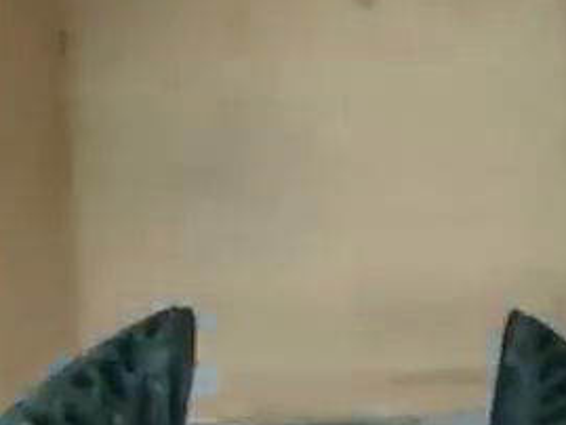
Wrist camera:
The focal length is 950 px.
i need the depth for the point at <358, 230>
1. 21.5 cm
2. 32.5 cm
1. 21.5 cm
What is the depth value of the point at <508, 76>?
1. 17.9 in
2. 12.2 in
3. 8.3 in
3. 8.3 in
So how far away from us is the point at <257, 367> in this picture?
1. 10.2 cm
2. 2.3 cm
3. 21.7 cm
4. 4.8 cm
3. 21.7 cm
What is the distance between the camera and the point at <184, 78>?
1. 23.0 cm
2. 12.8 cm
1. 23.0 cm
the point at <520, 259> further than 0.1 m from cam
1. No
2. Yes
2. Yes
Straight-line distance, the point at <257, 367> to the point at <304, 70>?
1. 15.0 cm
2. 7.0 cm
2. 7.0 cm
